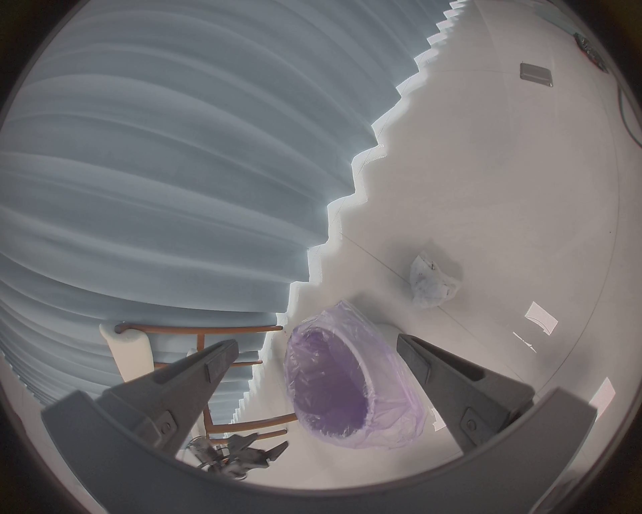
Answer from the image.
In the real scene, the spot at pixel <279, 396> and the spot at pixel <320, 195> are separated by 39 inches, point to point.
The spot at pixel <415, 152> lies at roughly 18 inches from the camera.
From the viewpoint of this photo, the spot at pixel <238, 191> is 17 inches away.
In this photo, of the spot at pixel <412, 231> and the spot at pixel <364, 161>, the more distant one is the spot at pixel <364, 161>.
